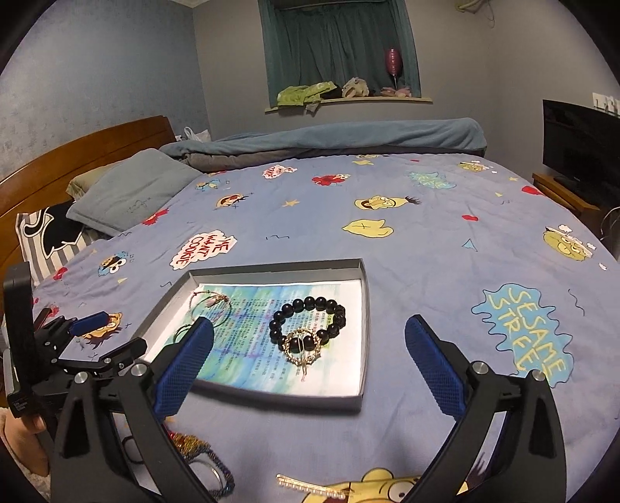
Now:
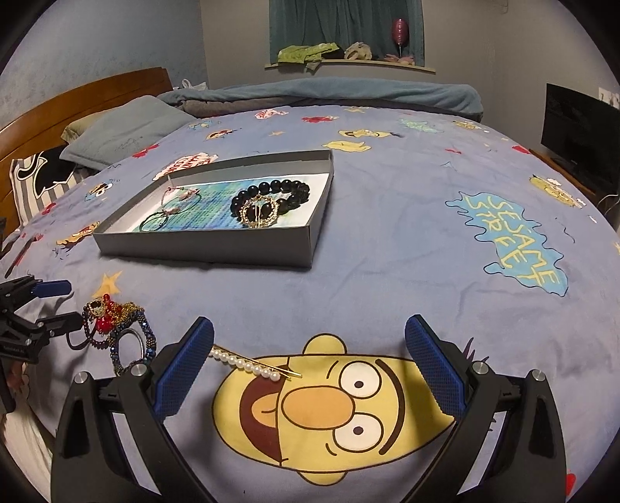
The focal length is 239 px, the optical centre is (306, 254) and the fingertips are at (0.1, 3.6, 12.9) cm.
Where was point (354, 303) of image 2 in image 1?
[400, 444]
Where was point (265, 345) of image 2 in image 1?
[331, 477]
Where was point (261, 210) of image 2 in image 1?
[304, 344]
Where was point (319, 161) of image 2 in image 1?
[348, 270]
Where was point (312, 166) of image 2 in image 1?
[342, 274]
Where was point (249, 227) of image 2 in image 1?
[295, 363]
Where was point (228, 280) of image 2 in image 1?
[291, 428]
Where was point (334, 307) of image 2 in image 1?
[385, 448]
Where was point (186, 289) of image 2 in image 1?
[250, 434]
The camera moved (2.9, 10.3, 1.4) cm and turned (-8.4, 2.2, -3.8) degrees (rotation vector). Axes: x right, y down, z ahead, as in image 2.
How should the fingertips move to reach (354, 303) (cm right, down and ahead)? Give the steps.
Same point in image 1: (400, 444)
Lens distortion: too large to triangulate
Depth ≈ 14.1 cm
Right of the camera = (x − centre x) × depth ÷ focal length = (354 − 306) × 14.1 ÷ 239 = 2.8 cm
Down from the camera = (y − centre y) × depth ÷ focal length = (303 − 254) × 14.1 ÷ 239 = 2.9 cm
From the fingertips = (right, down, depth) − fingertips = (2.8, 2.9, 14.1) − (0.1, 3.6, 12.9) = (2.7, -0.7, 1.2) cm
Between the fingers? maybe
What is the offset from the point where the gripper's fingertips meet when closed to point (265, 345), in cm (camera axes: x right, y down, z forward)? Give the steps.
Same point in image 1: (331, 477)
Lens distortion: too large to triangulate
Depth ≈ 13.6 cm
Right of the camera ≈ -2.5 cm
Down from the camera ≈ 5.5 cm
From the fingertips = (right, down, depth) − fingertips = (-2.5, 5.5, 13.6) − (0.1, 3.6, 12.9) = (-2.6, 1.9, 0.7) cm
Between the fingers? no
